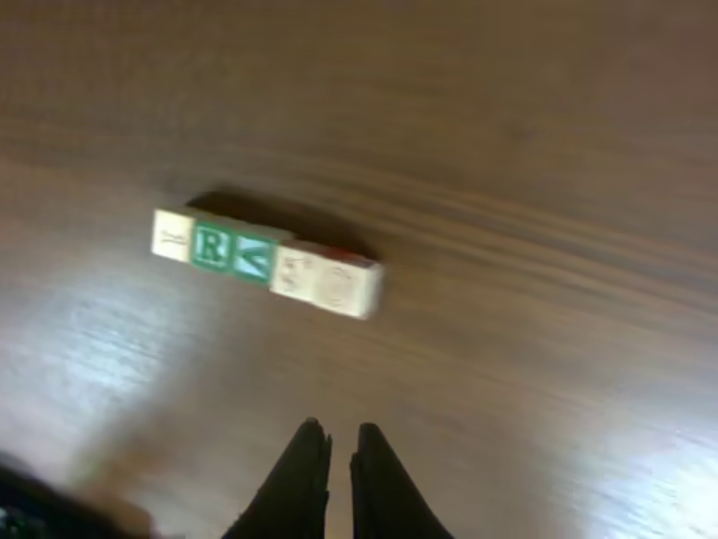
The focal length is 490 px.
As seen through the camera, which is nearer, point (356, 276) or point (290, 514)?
point (290, 514)

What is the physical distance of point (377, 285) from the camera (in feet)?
1.020

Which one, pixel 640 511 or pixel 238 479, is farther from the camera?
pixel 238 479

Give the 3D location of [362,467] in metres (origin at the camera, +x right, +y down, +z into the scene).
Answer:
(0.001, 0.030, 0.074)

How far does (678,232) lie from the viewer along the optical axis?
0.849ft

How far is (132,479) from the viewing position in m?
0.406

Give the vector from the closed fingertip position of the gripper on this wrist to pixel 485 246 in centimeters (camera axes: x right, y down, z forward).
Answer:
(7.8, -4.8, 19.3)

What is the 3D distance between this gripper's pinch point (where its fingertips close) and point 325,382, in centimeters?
24.5

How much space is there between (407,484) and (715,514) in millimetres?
305

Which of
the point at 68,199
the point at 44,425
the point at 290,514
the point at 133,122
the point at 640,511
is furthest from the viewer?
the point at 44,425

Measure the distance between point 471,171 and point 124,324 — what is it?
28.6 cm

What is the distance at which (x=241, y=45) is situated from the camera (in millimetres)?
307

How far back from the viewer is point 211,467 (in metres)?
0.379

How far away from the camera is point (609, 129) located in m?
0.259

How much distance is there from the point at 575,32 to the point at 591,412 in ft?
0.690

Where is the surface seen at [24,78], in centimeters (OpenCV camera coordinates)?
(-25.9, -14.8, 36.0)

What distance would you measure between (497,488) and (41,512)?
0.407 m

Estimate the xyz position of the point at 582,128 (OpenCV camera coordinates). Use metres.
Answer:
(0.119, -0.075, 0.262)

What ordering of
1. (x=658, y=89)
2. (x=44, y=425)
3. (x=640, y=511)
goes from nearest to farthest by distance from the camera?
1. (x=658, y=89)
2. (x=640, y=511)
3. (x=44, y=425)

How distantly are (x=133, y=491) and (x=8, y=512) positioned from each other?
0.126 metres

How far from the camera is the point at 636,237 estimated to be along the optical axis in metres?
0.265

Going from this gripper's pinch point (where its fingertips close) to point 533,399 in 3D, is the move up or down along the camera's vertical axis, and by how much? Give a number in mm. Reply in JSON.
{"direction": "down", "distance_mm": 43}

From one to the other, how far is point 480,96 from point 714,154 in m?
0.119

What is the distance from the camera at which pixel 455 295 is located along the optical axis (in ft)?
0.978

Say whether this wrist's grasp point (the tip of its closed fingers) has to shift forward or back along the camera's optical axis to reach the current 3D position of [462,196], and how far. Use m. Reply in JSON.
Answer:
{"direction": "forward", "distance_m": 0.191}

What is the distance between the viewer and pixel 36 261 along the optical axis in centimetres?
39.1

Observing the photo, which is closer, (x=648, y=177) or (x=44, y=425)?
(x=648, y=177)
